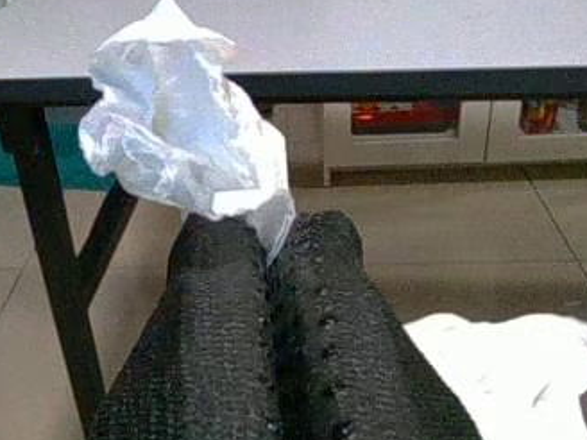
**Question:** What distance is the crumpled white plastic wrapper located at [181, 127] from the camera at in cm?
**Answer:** 9.3 centimetres

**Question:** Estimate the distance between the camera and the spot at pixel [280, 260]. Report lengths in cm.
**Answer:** 8.9 centimetres

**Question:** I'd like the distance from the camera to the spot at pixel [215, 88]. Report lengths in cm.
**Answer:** 9.5 centimetres

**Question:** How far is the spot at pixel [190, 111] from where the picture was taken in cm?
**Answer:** 9.3 centimetres

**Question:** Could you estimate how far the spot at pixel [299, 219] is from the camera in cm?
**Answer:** 9.8 centimetres

